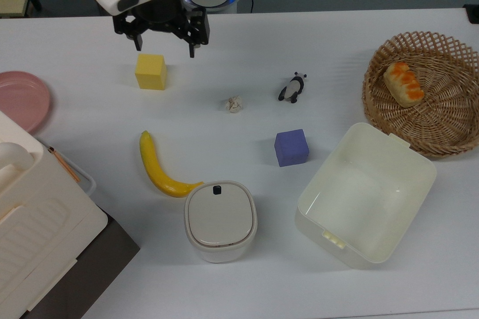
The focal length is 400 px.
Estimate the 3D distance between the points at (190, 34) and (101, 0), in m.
0.188
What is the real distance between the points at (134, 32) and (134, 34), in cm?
0.5
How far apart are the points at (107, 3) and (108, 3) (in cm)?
0.1
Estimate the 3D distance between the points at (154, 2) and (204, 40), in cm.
12.4
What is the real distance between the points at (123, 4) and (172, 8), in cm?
8.4
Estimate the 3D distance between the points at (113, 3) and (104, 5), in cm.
1.2
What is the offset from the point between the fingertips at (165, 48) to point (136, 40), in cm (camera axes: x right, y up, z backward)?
-4.2, 0.6, 3.2
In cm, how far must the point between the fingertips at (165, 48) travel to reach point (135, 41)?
5.4
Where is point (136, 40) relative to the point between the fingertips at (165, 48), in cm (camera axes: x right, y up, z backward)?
-4.2, 0.5, 3.4
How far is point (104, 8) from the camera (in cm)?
49.3
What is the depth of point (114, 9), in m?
0.496
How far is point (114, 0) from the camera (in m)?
0.487
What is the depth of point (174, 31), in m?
0.621
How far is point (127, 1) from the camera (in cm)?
50.1
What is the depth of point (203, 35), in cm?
63.1
